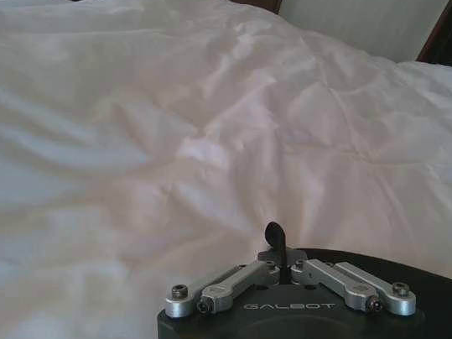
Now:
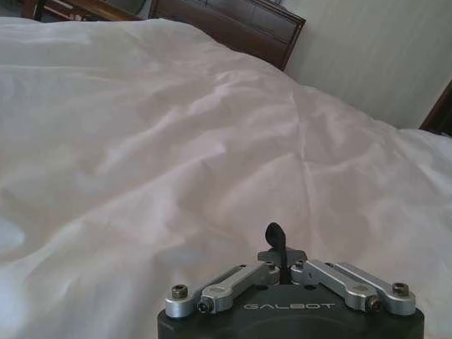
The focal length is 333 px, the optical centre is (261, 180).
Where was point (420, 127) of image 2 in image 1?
[417, 59]
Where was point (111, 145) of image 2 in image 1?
[201, 82]
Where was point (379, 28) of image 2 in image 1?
out of view
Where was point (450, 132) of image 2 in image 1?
[445, 63]
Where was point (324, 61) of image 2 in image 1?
[315, 4]
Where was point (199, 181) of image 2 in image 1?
[269, 100]
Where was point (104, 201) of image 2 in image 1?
[219, 114]
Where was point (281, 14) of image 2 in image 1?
out of view
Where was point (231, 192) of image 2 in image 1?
[291, 107]
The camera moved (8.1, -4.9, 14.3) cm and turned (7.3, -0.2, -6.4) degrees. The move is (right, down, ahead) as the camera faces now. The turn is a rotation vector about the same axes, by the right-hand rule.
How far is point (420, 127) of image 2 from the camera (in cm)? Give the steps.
In image 1: (417, 59)
Lens distortion: small
Corrected for the turn = (417, 59) rotated by (-7.3, 0.2, 6.4) degrees = (423, 122)
Shift in y = 122 - 127 = -5 px, too small to triangulate
Depth: about 339.5 cm
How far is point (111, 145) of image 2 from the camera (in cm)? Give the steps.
In image 1: (201, 82)
Lens distortion: small
Corrected for the turn = (201, 82) rotated by (-7.3, 0.2, 6.4) degrees = (213, 121)
Shift in x = 213 - 111 = 102 px
Pixels from centre = 213 - 261 = -48 px
Depth = (focal length * move right - pixels from centre * move ahead) / shift = (333 * 8.1 - (-48) * 14.3) / 102 = (2697.3 - (-686.4)) / 102 = 3383.7 / 102 = 33.2 cm
